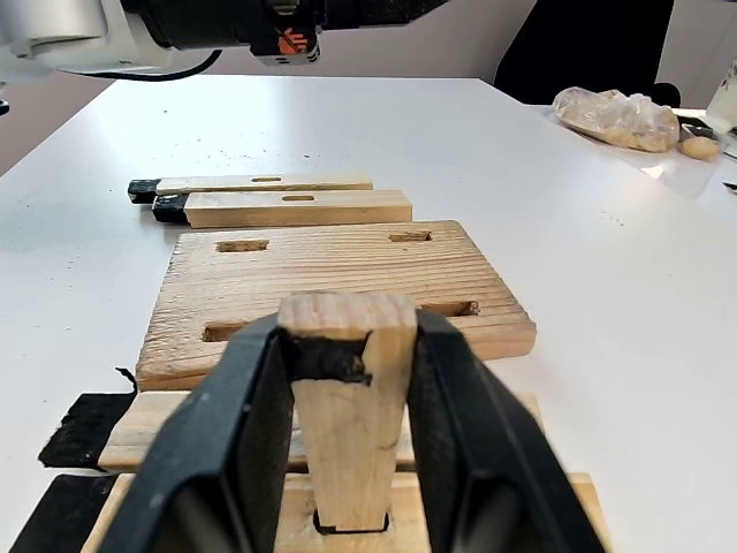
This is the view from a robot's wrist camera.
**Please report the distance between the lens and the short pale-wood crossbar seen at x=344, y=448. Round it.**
approx. 9 cm

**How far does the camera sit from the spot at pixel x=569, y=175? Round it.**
approx. 40 cm

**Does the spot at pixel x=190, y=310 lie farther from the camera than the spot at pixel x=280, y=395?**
yes

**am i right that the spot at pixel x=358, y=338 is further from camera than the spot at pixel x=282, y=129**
no

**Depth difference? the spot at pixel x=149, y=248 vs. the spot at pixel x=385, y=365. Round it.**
approx. 20 cm

